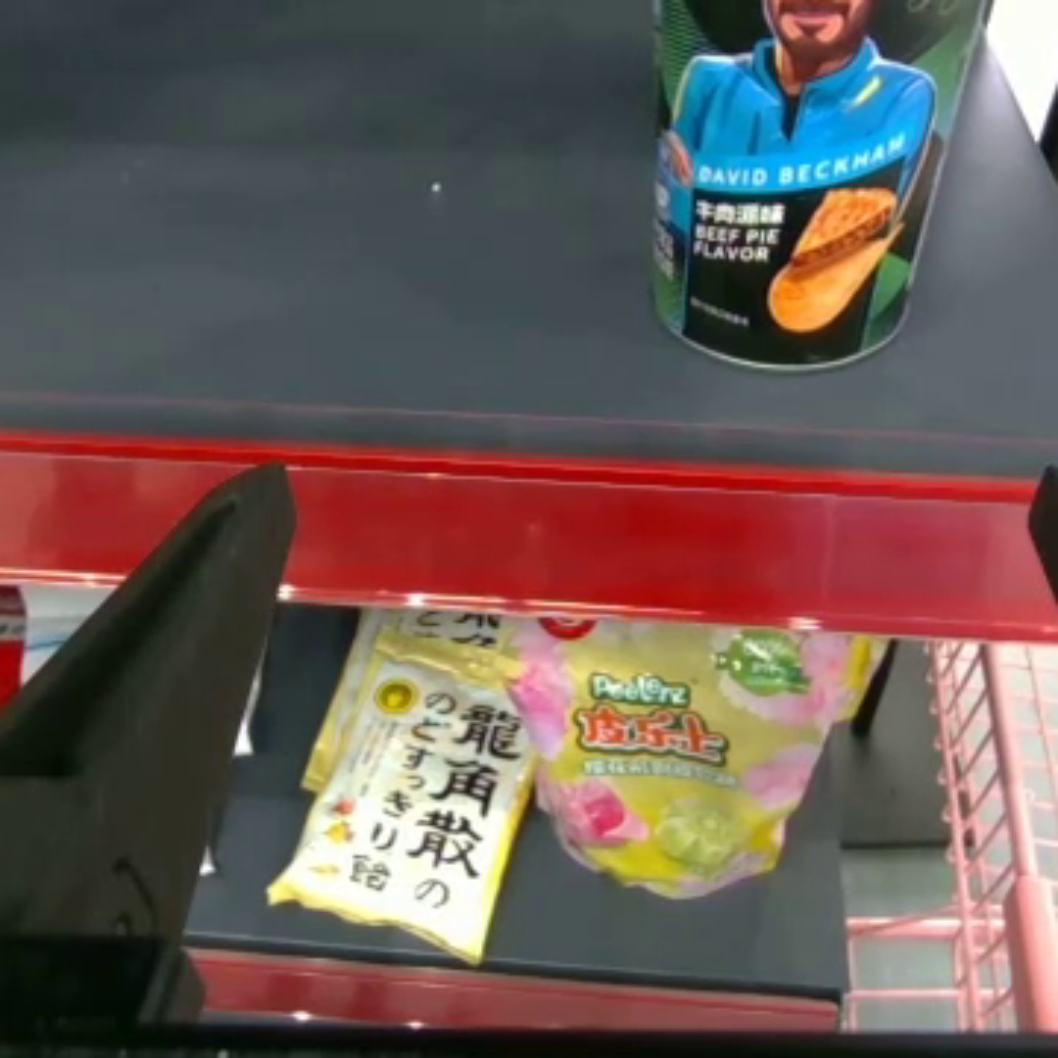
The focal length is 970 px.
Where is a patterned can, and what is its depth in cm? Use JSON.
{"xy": [806, 83], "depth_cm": 18.5}
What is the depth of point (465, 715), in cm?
61.6
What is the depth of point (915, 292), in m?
0.254
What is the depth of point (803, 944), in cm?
54.9
